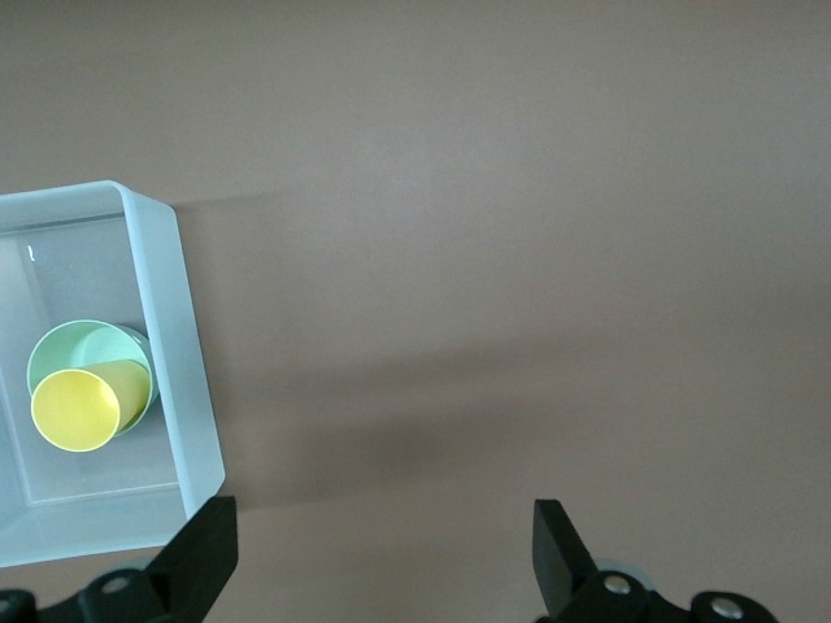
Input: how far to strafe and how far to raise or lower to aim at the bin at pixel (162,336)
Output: 8.5 inches to the left, 0.8 inches up.
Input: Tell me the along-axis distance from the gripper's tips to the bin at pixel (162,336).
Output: 11.0 inches.
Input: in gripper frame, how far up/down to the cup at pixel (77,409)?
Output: 1.8 inches down.
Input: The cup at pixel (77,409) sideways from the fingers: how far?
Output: 11.7 inches to the left.
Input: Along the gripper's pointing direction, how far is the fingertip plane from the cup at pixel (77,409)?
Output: 11.0 inches.
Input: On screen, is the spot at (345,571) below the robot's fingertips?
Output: Yes.
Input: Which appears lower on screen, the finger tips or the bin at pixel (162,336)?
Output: The finger tips.
